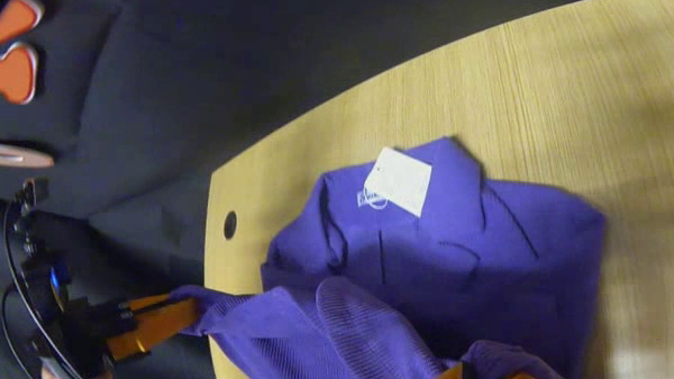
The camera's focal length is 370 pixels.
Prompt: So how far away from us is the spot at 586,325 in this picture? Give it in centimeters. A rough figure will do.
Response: Around 18 cm

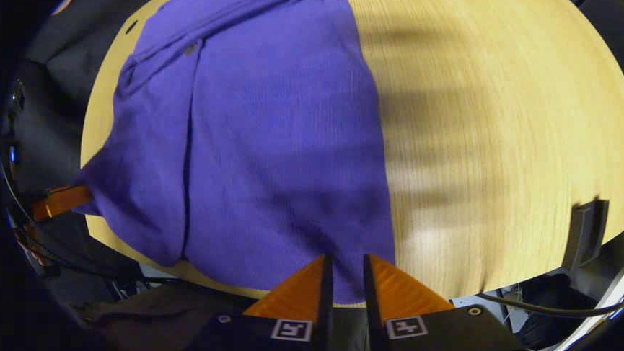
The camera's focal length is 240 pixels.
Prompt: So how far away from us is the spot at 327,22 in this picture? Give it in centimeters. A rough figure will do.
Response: Around 17 cm

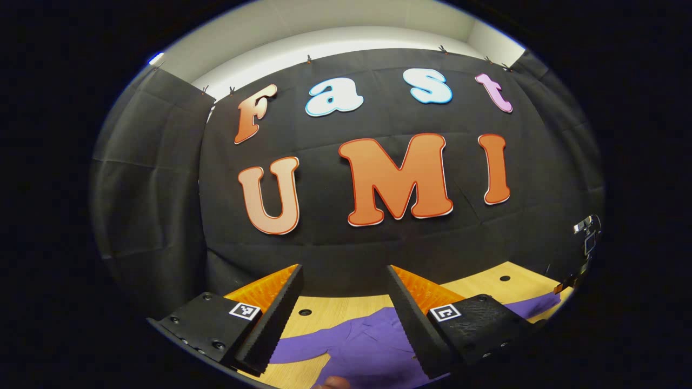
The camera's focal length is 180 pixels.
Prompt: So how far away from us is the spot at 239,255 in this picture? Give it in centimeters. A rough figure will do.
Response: Around 22 cm

